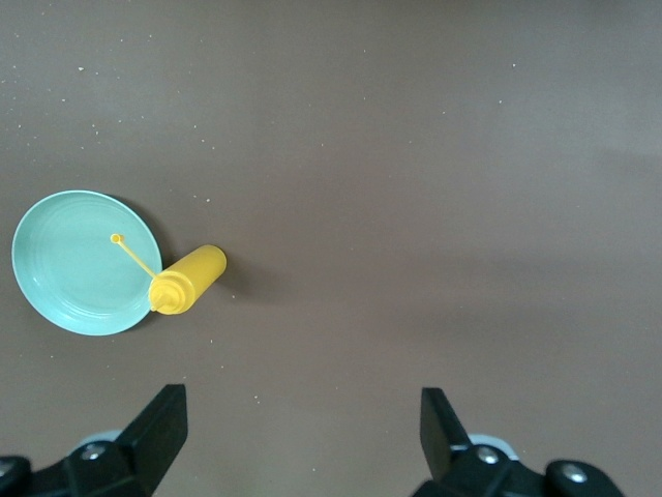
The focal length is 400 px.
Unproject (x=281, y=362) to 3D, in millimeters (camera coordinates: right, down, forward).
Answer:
(-75, 163, 580)

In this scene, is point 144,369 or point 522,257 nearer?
point 522,257

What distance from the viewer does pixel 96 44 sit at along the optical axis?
1.617ft

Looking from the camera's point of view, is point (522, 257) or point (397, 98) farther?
point (522, 257)

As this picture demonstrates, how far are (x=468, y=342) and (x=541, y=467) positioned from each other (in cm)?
24.4

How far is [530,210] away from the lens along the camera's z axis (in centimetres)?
53.4

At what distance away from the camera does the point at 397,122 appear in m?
0.511

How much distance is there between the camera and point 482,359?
578 mm

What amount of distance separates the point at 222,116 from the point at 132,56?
0.131 metres

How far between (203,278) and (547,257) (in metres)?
0.452

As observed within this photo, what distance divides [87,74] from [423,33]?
0.424 metres

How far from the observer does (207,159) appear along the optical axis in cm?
52.1

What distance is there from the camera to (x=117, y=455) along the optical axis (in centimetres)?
10.9

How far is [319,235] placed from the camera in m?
0.540

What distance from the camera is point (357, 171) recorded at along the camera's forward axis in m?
0.524

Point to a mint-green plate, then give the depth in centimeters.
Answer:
(84, 264), 54.5 centimeters

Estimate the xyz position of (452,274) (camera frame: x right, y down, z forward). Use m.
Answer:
(0.164, 0.034, 0.552)
